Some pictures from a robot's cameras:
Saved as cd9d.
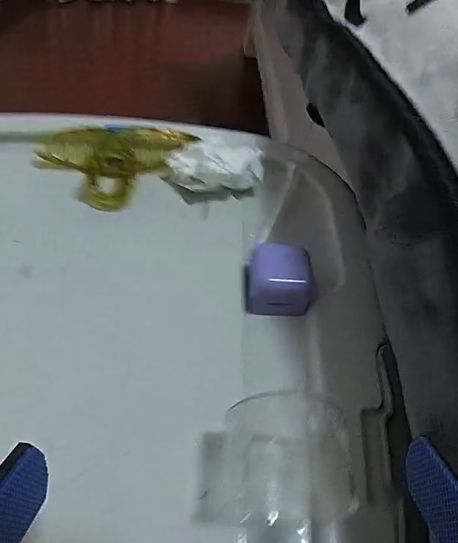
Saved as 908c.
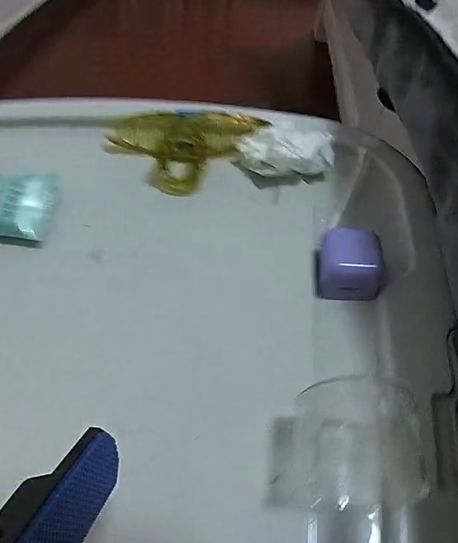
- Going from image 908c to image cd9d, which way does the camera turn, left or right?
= right
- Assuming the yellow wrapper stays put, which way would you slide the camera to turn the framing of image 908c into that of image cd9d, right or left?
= right
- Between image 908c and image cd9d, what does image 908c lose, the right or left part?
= right
